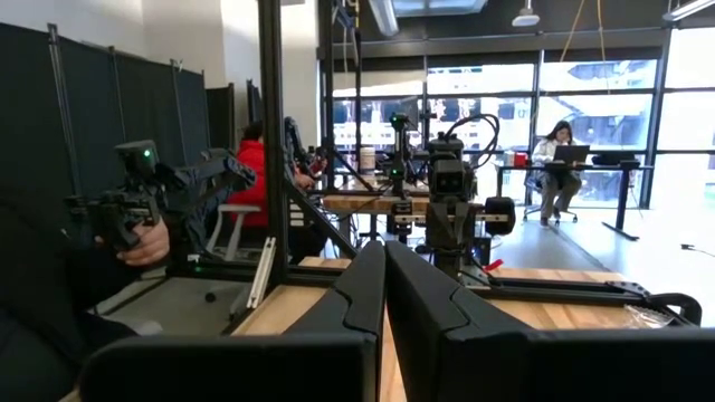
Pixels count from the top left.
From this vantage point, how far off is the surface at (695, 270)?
In this image, the depth of the surface at (695, 270) is roughly 2.79 metres.

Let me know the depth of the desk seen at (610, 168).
The desk seen at (610, 168) is at a depth of 3.73 metres.

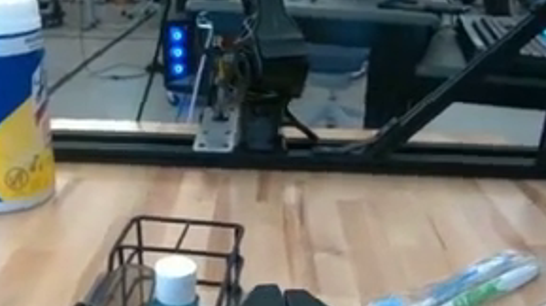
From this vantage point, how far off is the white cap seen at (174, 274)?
In this image, the depth of the white cap seen at (174, 274) is roughly 0.34 metres.

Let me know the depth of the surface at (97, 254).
The surface at (97, 254) is at a depth of 0.56 metres.

